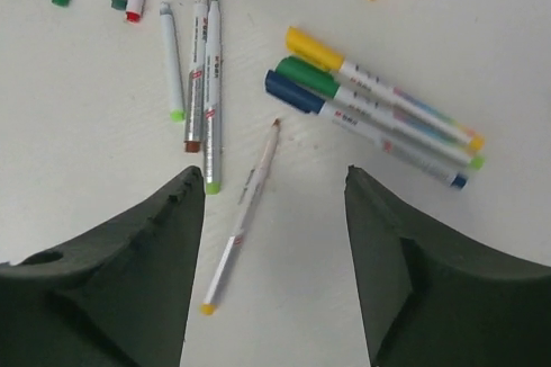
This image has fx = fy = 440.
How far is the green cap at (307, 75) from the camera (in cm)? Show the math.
Real span ≈ 4.0 cm
Edges: (280, 62), (337, 90)
Span in pixels = sqrt((337 - 280)^2 + (90 - 62)^2) = 64 px
Depth = focal length * real span / span in pixels = 440 * 4.0 / 64 = 27.5 cm
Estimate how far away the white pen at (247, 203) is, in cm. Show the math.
Real span ≈ 13.4 cm
Edges: (206, 315), (279, 120)
Span in pixels = sqrt((279 - 206)^2 + (315 - 120)^2) = 208 px
Depth = focal length * real span / span in pixels = 440 * 13.4 / 208 = 28.3 cm
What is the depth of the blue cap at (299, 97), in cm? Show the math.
Real span ≈ 4.0 cm
Edges: (266, 79), (320, 109)
Span in pixels = sqrt((320 - 266)^2 + (109 - 79)^2) = 62 px
Depth = focal length * real span / span in pixels = 440 * 4.0 / 62 = 28.4 cm
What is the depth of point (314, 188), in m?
0.28
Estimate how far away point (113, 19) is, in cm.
30.6
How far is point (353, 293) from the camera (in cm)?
27.7
